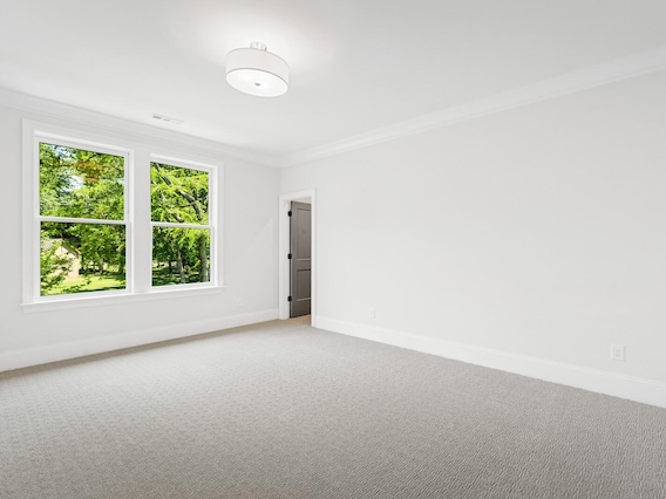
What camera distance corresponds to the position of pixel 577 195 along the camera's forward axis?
319 cm

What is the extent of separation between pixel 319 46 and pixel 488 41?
49.2 inches

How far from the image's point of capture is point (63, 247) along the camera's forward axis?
430cm

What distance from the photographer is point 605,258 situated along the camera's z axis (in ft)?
9.97

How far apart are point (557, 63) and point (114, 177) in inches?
193

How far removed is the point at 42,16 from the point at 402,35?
95.7 inches

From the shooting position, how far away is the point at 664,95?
9.08 feet

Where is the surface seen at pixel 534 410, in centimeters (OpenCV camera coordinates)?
(154, 123, 275)

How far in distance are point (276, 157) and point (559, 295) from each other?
15.2 ft

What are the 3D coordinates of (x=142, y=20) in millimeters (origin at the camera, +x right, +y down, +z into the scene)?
(-1279, -1545, 2551)

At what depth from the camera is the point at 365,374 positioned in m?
3.63

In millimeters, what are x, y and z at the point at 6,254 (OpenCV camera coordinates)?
(-3285, 54, 3877)

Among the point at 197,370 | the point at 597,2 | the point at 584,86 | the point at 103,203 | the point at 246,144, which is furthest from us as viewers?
the point at 246,144

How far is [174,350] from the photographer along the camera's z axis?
4.51m

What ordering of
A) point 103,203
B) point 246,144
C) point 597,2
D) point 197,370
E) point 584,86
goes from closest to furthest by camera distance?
point 597,2
point 584,86
point 197,370
point 103,203
point 246,144

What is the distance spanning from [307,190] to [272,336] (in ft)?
7.51

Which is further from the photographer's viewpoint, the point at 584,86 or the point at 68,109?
the point at 68,109

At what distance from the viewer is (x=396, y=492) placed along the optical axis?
1.86m

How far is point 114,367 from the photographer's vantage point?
3.92m

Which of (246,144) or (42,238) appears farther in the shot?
(246,144)

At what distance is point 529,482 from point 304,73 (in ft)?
11.0

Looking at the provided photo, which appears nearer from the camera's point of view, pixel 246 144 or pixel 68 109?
pixel 68 109

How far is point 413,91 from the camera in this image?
3591mm
